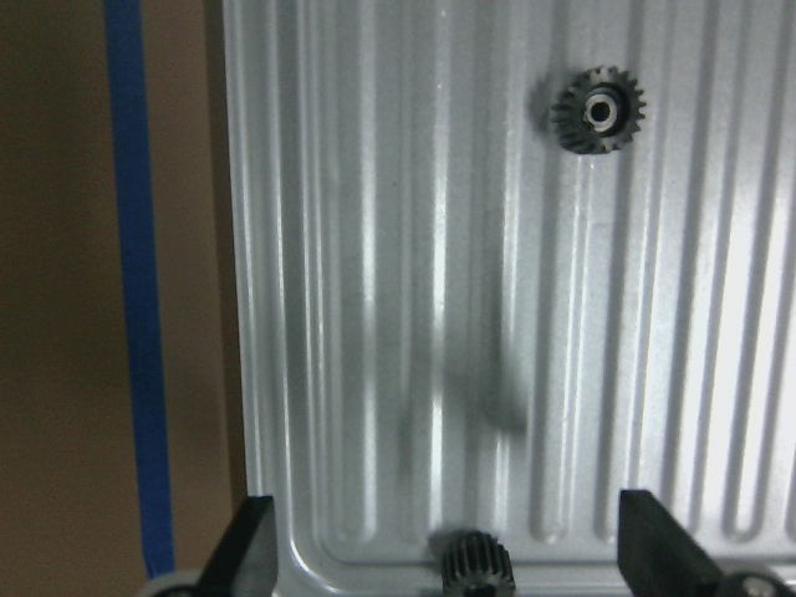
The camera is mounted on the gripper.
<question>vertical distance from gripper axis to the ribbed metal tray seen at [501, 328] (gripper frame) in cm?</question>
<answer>Up 4.8cm.</answer>
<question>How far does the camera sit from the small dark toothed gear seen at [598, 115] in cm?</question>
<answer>15.0cm.</answer>
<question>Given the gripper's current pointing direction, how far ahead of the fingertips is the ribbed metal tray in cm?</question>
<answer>1.4cm.</answer>
